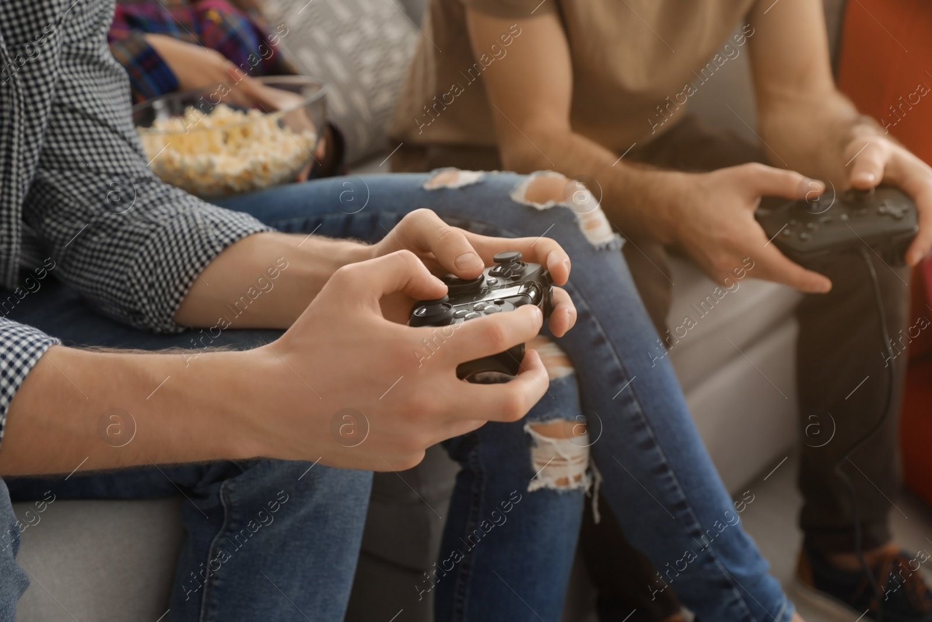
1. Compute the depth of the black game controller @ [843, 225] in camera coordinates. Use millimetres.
832 millimetres
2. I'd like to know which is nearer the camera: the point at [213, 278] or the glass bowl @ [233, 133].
the point at [213, 278]
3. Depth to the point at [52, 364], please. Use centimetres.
57.1 centimetres
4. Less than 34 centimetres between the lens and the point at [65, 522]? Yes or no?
no
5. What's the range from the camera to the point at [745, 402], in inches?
44.9 inches
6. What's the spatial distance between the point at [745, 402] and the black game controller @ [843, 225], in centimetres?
36.9 centimetres
